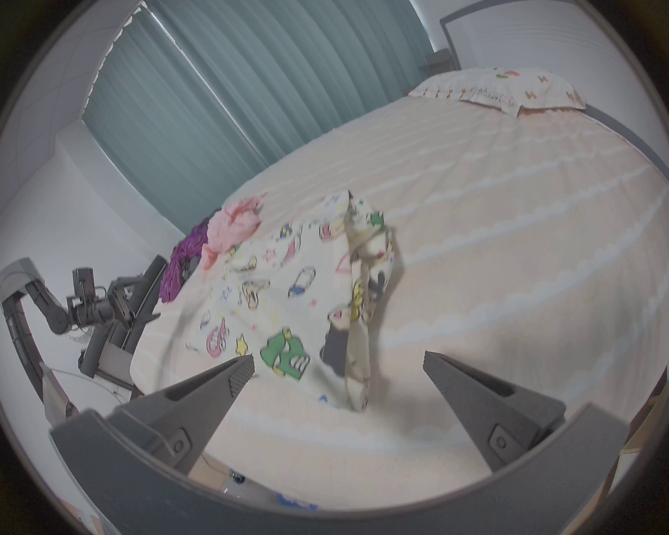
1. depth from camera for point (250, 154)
135.5 centimeters
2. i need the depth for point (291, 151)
136.8 centimeters
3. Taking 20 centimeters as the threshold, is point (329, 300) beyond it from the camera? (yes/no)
no
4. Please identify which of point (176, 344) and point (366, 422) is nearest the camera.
point (366, 422)
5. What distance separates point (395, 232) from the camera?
20.3 centimeters
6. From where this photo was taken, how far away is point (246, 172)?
147.8 centimeters
